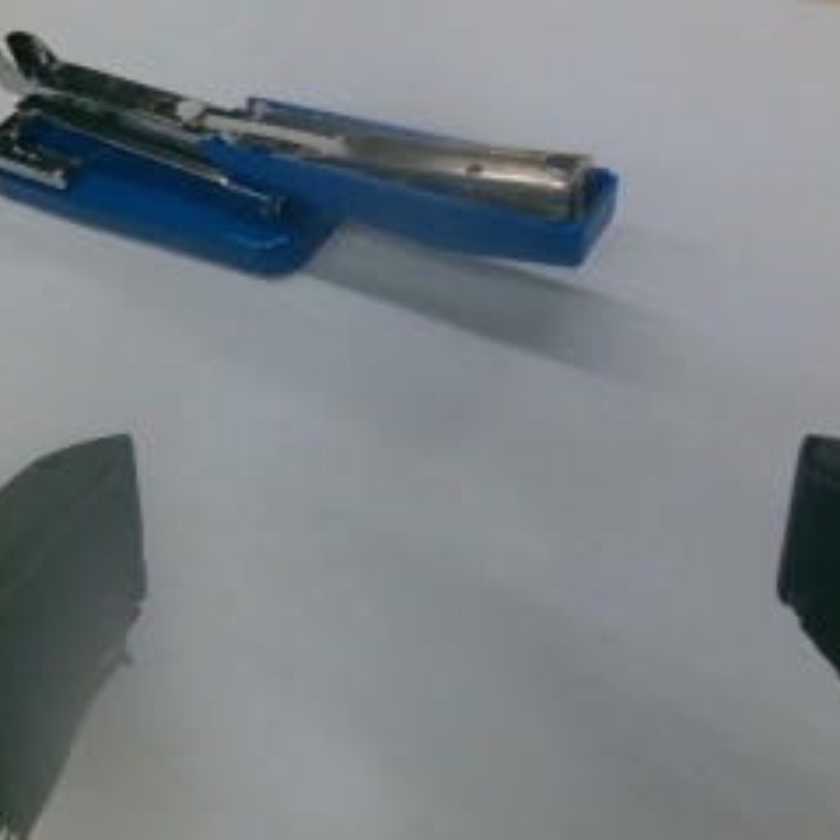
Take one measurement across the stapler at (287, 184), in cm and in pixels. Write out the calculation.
Physical size ≈ 4.7 cm
Edge pixels: (269, 273), (304, 109)
Size in pixels = √((304 − 269)² + (273 − 109)²) = 168 px
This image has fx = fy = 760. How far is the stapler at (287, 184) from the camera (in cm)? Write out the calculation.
Depth = focal length × physical size ÷ size in pixels = 760 × 4.7 ÷ 168 = 21.3 cm
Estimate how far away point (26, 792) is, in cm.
6.5
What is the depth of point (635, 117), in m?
0.249
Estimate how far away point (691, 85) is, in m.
0.255
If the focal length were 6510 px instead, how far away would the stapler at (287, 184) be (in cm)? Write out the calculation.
Depth = focal length × physical size ÷ size in pixels = 6510 × 4.7 ÷ 168 = 182.1 cm
